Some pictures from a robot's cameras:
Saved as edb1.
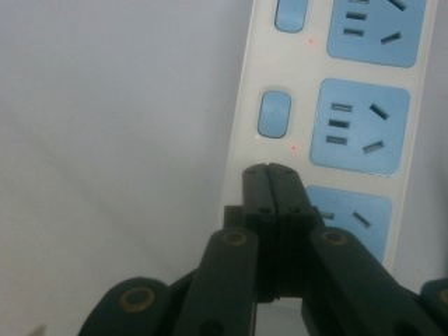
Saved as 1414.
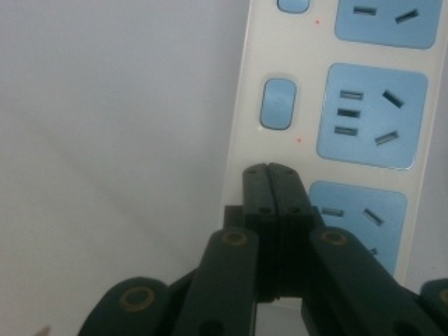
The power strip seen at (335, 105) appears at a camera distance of 108 mm.
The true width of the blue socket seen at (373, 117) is 34 mm.
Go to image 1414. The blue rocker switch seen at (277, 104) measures 12 mm across.
